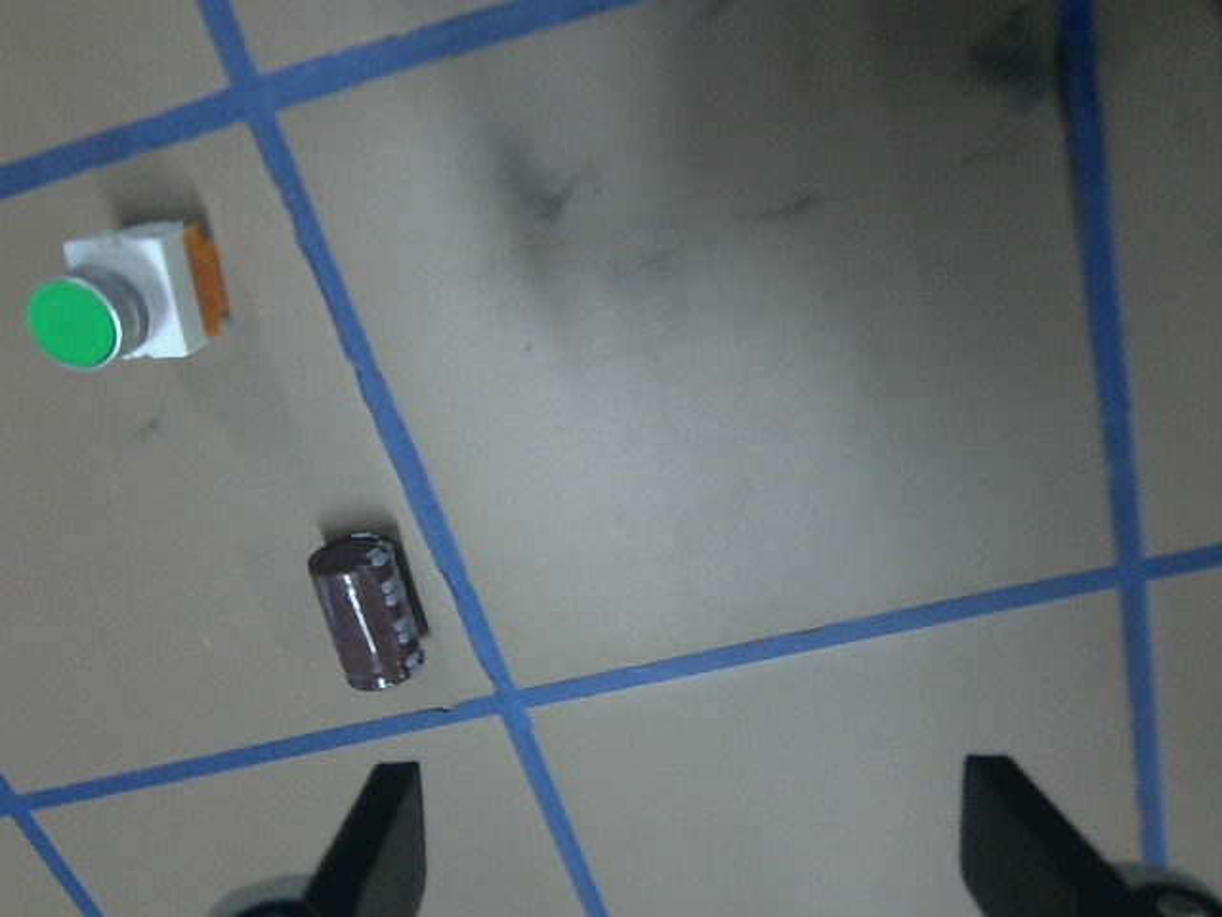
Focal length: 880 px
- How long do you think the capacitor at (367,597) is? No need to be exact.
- 2 inches
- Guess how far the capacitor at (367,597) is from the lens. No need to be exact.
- 12 inches
